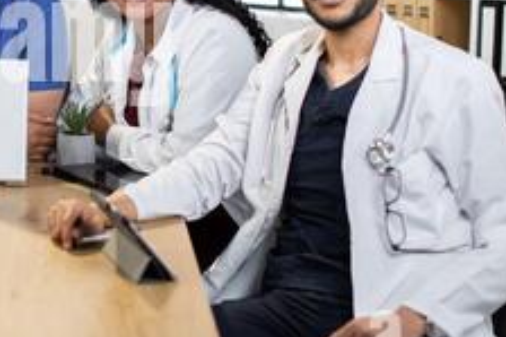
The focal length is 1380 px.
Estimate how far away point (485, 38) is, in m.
3.924
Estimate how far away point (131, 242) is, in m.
2.037
